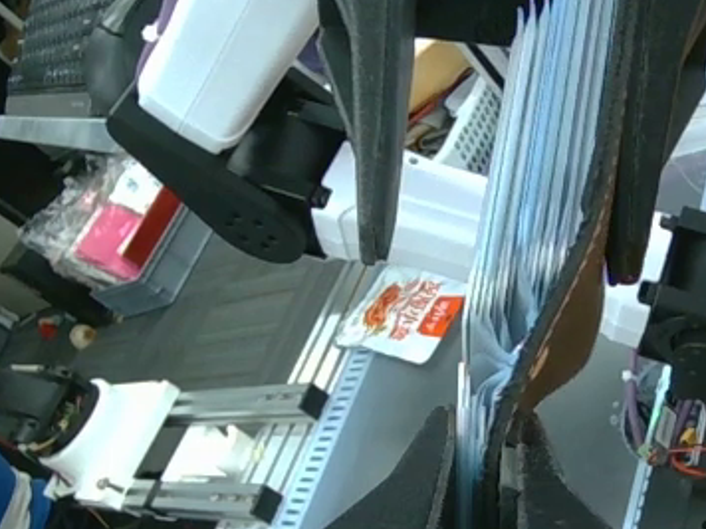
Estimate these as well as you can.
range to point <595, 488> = 56.0 centimeters
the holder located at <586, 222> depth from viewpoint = 12.9 centimeters
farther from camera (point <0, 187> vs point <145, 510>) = Point <0, 187>
